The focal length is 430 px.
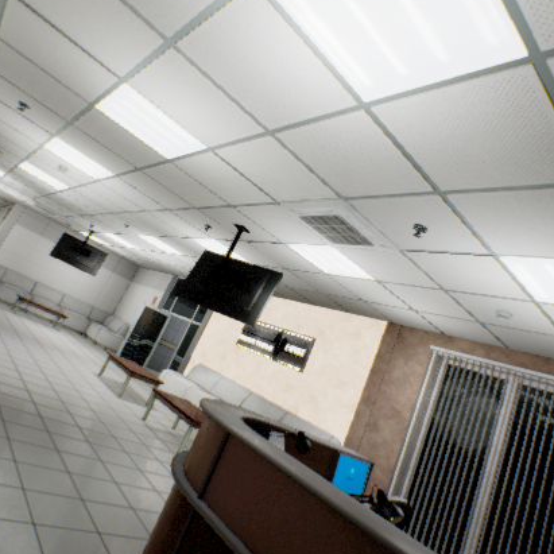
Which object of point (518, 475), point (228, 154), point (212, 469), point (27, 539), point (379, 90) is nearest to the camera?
point (379, 90)

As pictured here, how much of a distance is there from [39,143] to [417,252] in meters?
5.98

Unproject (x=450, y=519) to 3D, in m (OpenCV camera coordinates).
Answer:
(2.25, 3.10, 5.92)

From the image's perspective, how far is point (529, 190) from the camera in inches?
109

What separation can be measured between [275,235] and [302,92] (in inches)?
129

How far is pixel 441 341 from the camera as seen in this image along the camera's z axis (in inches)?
282

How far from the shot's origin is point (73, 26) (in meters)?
3.15

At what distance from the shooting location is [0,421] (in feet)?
15.3

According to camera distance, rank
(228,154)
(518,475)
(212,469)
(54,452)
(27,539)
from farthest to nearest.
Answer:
(518,475)
(54,452)
(228,154)
(27,539)
(212,469)

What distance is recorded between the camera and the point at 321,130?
10.1 feet

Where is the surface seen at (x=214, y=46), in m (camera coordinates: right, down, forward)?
(-0.41, -1.51, 2.69)

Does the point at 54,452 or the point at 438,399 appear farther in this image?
the point at 438,399

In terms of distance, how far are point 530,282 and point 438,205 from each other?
137cm

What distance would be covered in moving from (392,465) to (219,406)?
4.52m

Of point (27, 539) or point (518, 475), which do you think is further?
point (518, 475)

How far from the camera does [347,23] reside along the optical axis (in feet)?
6.87

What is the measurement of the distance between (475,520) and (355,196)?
4.75 m

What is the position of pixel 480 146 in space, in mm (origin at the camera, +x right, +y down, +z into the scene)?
(1233, -801, 2556)

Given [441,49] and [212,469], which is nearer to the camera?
[441,49]

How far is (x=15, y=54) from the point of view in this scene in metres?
4.03

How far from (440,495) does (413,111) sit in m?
5.80

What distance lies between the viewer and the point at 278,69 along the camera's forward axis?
2.65 meters

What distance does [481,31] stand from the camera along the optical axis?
6.04 feet
